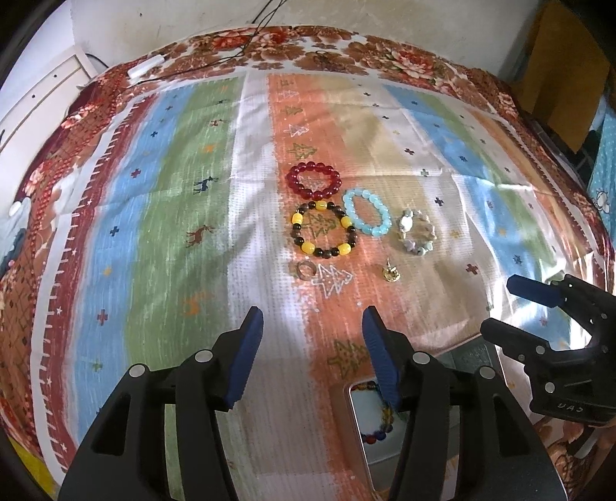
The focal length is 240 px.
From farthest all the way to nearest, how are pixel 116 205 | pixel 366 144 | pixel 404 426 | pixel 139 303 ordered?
pixel 366 144 > pixel 116 205 > pixel 139 303 > pixel 404 426

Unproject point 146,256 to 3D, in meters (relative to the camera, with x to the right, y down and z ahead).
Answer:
(-0.193, 0.003, 0.227)

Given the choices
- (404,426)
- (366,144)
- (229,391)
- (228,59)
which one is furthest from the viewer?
(228,59)

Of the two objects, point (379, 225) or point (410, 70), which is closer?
point (379, 225)

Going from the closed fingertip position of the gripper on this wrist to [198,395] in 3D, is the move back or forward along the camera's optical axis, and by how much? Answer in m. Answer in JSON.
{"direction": "back", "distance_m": 0.073}

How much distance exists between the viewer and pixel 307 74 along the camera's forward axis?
48.9 centimetres

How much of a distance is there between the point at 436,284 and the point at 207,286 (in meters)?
0.26

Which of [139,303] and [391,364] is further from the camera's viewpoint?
[139,303]

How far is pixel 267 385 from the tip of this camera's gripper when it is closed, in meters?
0.10

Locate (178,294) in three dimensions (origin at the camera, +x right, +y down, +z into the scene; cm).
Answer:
(-13.6, 4.1, 21.2)

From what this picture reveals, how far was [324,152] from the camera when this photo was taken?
33.9 cm

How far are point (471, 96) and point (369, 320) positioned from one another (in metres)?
1.09

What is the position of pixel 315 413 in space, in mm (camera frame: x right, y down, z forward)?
(3, 141, 176)

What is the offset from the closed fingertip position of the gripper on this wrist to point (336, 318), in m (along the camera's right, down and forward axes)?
(0.024, 0.028, 0.095)

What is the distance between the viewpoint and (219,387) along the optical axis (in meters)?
0.07

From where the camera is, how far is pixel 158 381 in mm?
64

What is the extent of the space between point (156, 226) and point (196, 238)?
0.209ft

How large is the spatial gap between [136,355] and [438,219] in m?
0.41

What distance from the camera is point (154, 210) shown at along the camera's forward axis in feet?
0.84

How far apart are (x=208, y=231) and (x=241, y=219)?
0.134ft

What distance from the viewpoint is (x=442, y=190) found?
1.076 ft

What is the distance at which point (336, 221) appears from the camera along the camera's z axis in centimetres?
28.1

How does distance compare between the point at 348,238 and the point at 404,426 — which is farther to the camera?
the point at 348,238

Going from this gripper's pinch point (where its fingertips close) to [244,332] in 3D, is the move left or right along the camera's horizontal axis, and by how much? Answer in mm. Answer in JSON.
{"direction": "left", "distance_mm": 30}

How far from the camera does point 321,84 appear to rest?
463 millimetres

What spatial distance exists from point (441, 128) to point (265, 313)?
0.54 meters

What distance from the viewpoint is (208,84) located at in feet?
1.42
